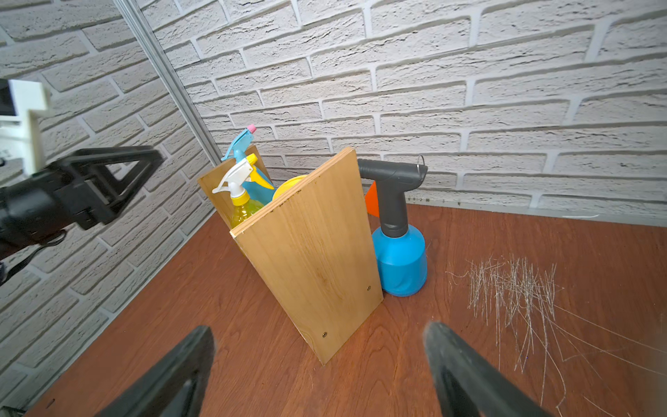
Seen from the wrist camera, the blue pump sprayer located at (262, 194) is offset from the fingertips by 0.126 meters to the left.
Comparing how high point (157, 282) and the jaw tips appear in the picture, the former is higher.
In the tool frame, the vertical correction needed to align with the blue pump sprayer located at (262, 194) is 0.112 meters down.
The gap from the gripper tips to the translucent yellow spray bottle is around 0.359 meters.
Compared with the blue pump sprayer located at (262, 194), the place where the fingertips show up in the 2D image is lower.
